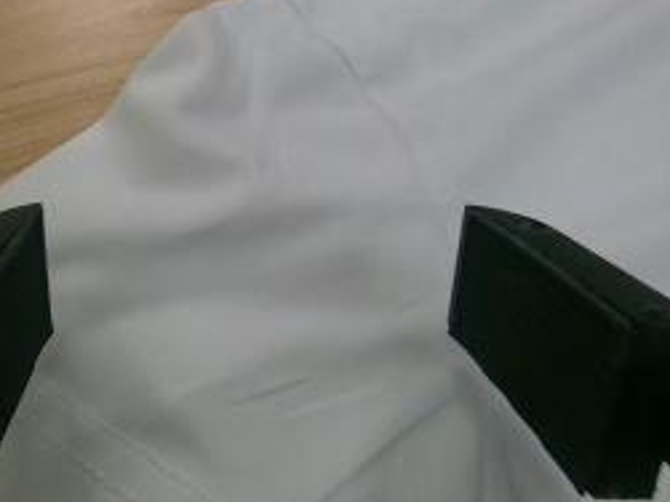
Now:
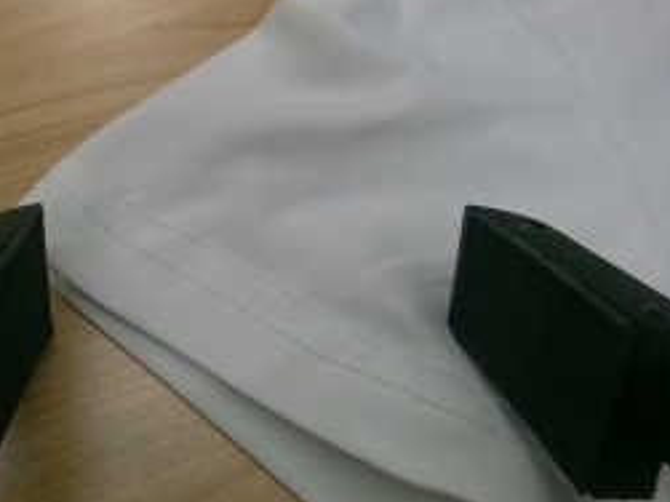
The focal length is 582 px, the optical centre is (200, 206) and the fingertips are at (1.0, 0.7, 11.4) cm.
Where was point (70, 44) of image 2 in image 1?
[60, 28]
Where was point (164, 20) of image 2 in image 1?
[144, 7]
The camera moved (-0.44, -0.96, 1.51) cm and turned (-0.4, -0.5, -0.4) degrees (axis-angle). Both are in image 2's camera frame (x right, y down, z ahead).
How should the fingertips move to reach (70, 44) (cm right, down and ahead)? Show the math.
In image 1: (60, 28)
Lens distortion: small
Without the rotation = (60, 28) rotated by (0.4, 0.5, 0.4) degrees = (66, 23)
Parallax in y = 23 - 44 = -21 px
Pixels from centre = 23 - 206 = -183 px
Depth = (focal length * move down - pixels from centre * move ahead) / parallax = (582 * (-0.96) - (-183) * 1.51) / (-21) = (-558.72 - (-276.33)) / (-21) = -282.39 / (-21) = 13.4 cm
Right of the camera = (x - centre x) * depth / focal length = (70 - 200) * 13.4 / 582 = -3.0 cm
Down from the camera = (y - centre y) * depth / focal length = (44 - 206) * 13.4 / 582 = -3.7 cm
Offset = (right, down, depth) - fingertips = (-3.0, -3.7, 13.4) - (1.0, 0.7, 11.4) = (-4.0, -4.4, 2.0) cm
Between the fingers? no
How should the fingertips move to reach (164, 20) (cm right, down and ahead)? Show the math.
In image 1: (144, 7)
Lens distortion: small
Without the rotation = (144, 7) rotated by (0.4, 0.5, 0.4) degrees = (150, 2)
Parallax in y = 2 - 20 = -18 px
Pixels from centre = 2 - 206 = -204 px
Depth = (focal length * move down - pixels from centre * move ahead) / parallax = (582 * (-0.96) - (-204) * 1.51) / (-18) = (-558.72 - (-308.04)) / (-18) = -250.68 / (-18) = 13.9 cm
Right of the camera = (x - centre x) * depth / focal length = (164 - 200) * 13.9 / 582 = -0.9 cm
Down from the camera = (y - centre y) * depth / focal length = (20 - 206) * 13.9 / 582 = -4.4 cm
Offset = (right, down, depth) - fingertips = (-0.9, -4.4, 13.9) - (1.0, 0.7, 11.4) = (-1.9, -5.1, 2.5) cm
Between the fingers? no
